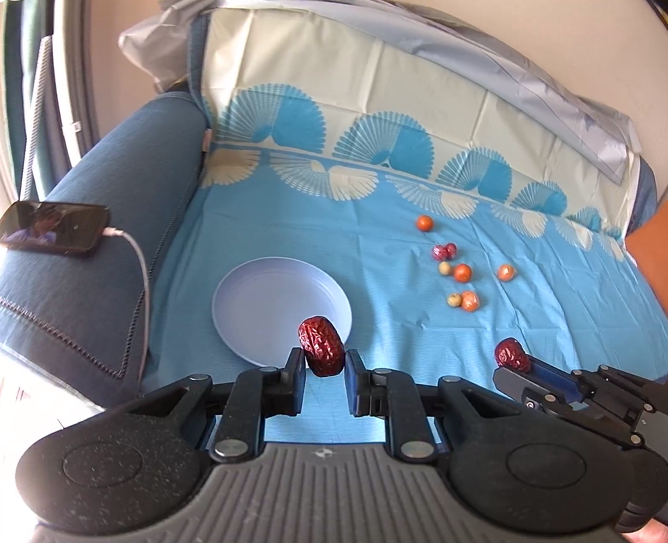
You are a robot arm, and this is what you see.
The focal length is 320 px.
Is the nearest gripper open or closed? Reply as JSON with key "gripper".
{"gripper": "closed on an object"}
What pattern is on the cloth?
It has a row of blue and white fan or shell shapes.
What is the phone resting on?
The blue sofa armrest
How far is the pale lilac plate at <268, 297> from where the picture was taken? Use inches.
It's 18.2 inches away.
